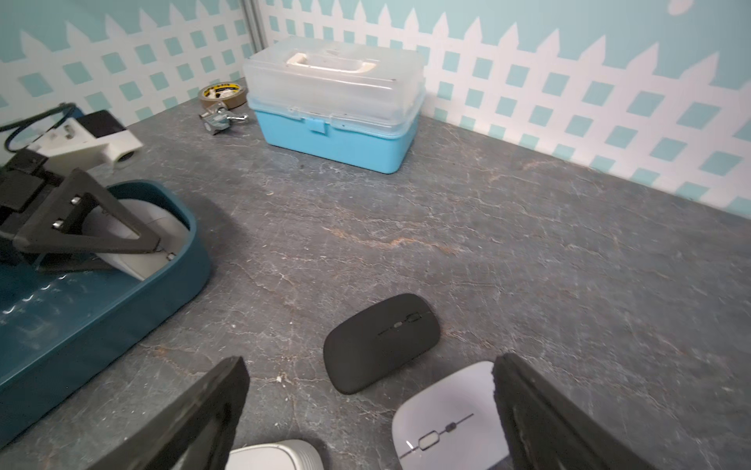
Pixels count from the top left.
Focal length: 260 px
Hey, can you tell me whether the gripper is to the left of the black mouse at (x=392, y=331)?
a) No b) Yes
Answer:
b
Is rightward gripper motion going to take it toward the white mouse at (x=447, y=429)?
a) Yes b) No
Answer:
a
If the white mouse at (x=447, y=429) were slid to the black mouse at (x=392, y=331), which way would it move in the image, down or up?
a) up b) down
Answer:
a
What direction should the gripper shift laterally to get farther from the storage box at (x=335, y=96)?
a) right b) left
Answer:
a
